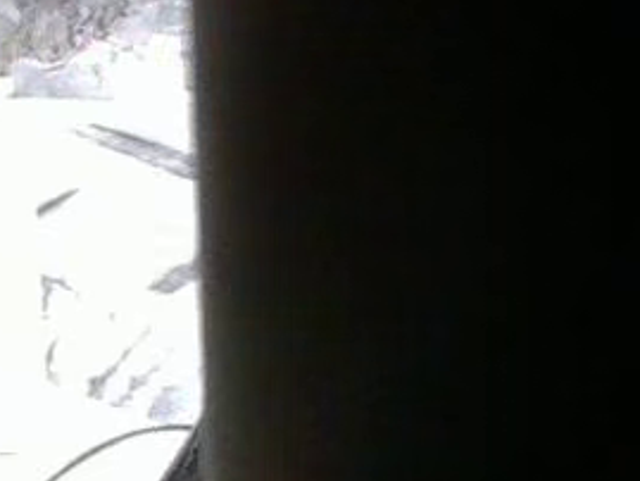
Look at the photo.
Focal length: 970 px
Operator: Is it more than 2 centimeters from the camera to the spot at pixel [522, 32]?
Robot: yes
